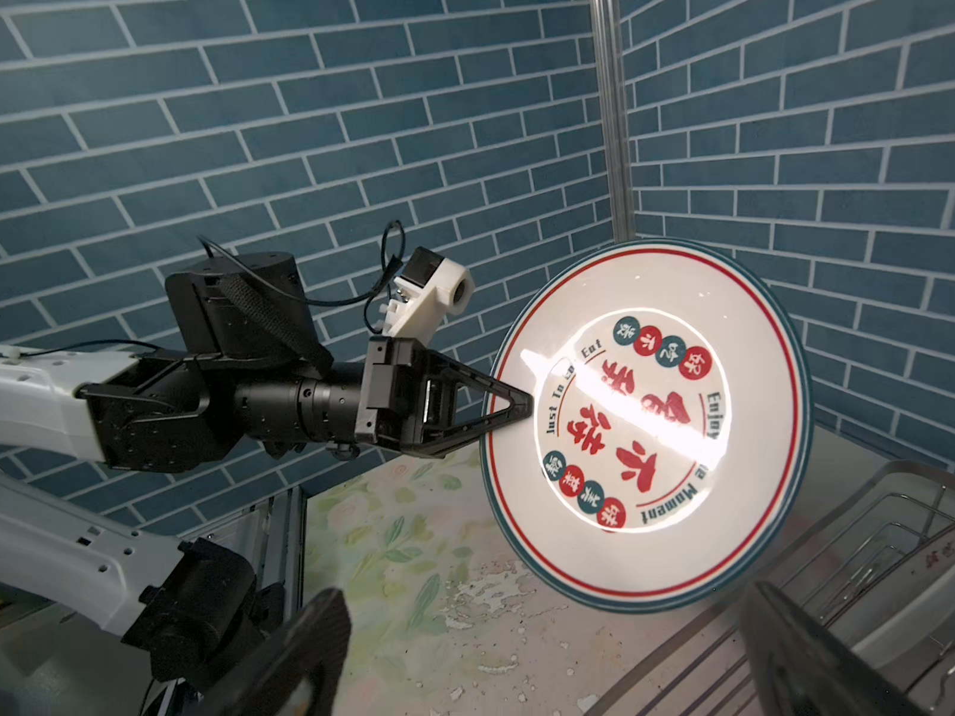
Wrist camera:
If the camera pans left, does the dish rack seen at (693,677) leave the frame earlier or later than whatever is at the centre right now? Earlier.
Would turning the camera to the right make the dish rack seen at (693,677) drift toward the edge of the frame? No.
